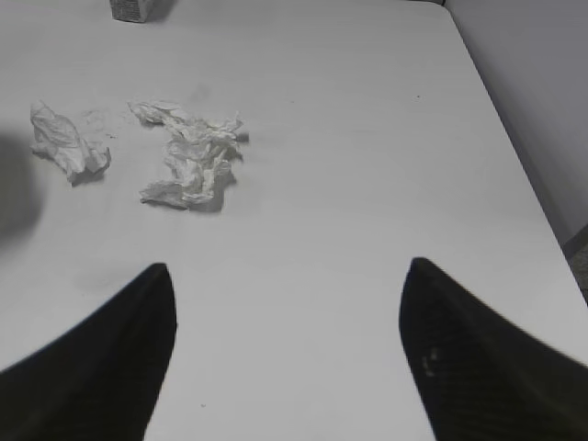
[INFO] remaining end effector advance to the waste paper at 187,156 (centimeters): 28
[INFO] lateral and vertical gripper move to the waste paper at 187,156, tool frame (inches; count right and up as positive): -3, -2
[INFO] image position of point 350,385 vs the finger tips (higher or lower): lower
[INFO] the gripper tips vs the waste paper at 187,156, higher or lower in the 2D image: lower
